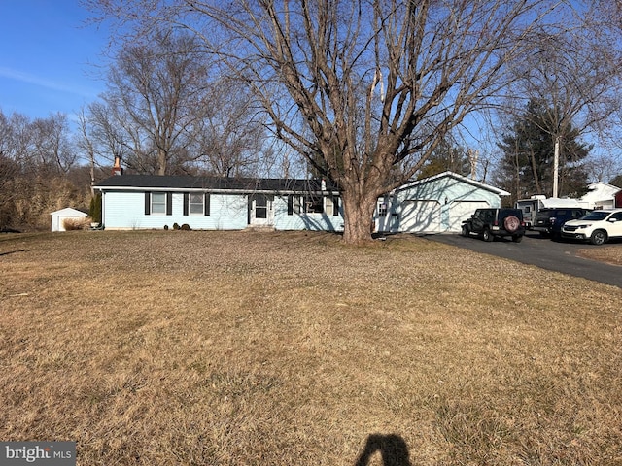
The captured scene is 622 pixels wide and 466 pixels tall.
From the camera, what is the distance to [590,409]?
2920 millimetres

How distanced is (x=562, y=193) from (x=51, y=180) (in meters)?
45.1

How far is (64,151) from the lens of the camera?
5034 cm

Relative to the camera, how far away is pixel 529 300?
6.13 metres

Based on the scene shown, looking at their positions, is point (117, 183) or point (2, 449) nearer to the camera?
point (2, 449)

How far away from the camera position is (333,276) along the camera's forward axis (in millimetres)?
8094

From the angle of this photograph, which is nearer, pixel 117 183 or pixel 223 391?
pixel 223 391

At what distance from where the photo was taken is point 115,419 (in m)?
2.70

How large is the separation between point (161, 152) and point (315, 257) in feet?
100

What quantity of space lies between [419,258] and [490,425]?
8.85 m

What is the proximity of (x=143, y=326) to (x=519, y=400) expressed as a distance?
12.5 ft

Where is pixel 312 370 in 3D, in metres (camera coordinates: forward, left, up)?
(3.50, -0.01, -1.19)

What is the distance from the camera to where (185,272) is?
8.38 meters

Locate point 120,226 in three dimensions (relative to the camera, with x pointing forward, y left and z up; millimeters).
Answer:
(22391, 10599, 351)

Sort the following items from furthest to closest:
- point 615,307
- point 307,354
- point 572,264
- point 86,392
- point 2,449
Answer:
point 572,264
point 615,307
point 307,354
point 86,392
point 2,449

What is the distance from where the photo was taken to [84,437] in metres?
2.51

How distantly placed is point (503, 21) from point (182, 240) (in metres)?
13.3

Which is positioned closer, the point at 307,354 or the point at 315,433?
the point at 315,433

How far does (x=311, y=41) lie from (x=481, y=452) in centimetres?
1285

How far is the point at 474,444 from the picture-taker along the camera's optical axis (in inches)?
99.1

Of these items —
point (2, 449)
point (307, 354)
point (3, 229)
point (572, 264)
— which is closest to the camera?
point (2, 449)

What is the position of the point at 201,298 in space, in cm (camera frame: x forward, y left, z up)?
(594, 161, -97)

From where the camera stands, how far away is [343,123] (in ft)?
42.7
